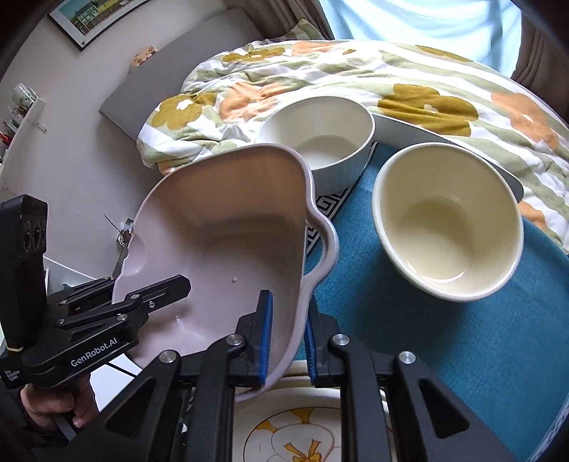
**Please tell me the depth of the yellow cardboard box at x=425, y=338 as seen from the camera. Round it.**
There isn't a yellow cardboard box in this view.

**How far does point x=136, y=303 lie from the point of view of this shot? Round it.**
11 cm

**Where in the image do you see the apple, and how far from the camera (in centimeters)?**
I don't see the apple anywhere in the frame.

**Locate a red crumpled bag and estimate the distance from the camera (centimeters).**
I can't spot any red crumpled bag.

